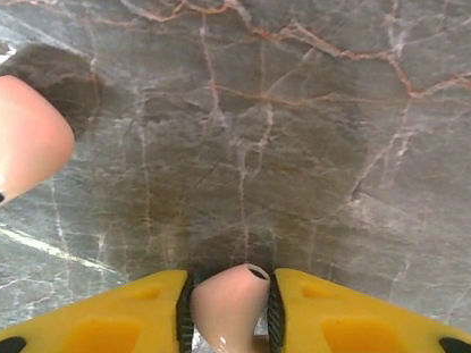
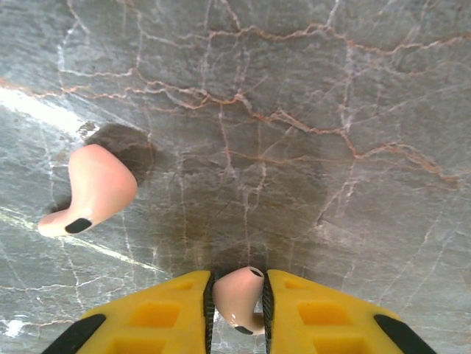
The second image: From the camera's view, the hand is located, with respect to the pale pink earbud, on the right.
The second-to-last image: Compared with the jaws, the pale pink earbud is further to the left in the image.
